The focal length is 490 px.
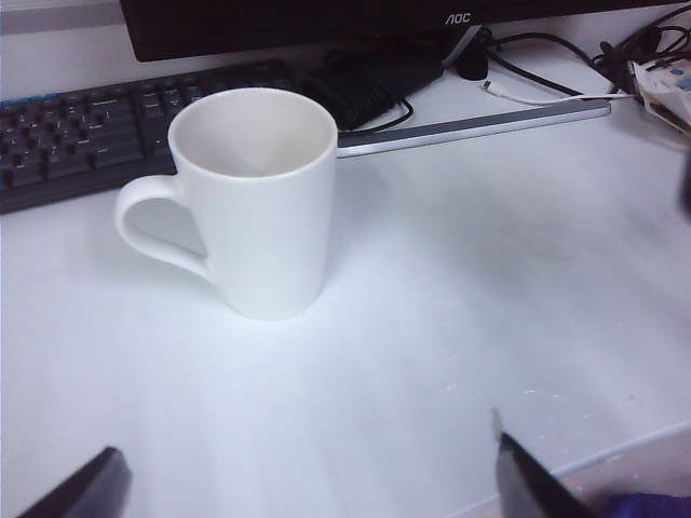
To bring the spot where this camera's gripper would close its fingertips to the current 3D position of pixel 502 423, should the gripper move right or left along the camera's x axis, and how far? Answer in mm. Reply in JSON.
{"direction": "right", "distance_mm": 95}

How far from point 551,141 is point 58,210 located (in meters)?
0.44

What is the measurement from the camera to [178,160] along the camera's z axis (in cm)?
23.8

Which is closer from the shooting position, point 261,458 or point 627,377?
point 261,458

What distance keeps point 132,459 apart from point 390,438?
0.14 metres

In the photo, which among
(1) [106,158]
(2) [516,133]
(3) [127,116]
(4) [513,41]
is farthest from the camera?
(4) [513,41]

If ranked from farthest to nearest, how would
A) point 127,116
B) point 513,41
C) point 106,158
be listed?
point 513,41 → point 127,116 → point 106,158

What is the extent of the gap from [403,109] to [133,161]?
26.2 centimetres

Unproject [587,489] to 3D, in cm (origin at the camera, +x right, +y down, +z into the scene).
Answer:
(13.5, 13.3, 28.5)

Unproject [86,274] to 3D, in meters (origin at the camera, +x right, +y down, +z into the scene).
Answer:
(-0.186, 0.010, 0.342)

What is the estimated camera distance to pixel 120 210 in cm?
26.0

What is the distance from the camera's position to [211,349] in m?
0.31

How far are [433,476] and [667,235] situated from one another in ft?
0.93

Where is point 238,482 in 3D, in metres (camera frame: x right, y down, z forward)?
(-0.061, 0.116, 0.256)

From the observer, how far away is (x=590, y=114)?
508 millimetres

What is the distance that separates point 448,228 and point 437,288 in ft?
0.21

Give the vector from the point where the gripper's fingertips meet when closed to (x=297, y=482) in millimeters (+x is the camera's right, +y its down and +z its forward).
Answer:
(-21, 79, 162)

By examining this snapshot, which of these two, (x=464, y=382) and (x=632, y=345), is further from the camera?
(x=632, y=345)

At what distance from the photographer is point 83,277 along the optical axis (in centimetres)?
34.1

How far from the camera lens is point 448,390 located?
297 millimetres

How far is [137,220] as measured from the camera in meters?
0.38

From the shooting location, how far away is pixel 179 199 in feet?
0.86

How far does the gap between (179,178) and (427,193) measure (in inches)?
8.83

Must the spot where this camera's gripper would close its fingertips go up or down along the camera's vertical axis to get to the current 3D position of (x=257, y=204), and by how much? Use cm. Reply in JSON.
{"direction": "up", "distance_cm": 6.5}

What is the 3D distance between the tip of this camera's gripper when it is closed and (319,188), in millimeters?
175

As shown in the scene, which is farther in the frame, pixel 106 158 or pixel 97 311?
pixel 106 158

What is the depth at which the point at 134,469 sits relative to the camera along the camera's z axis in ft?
0.84
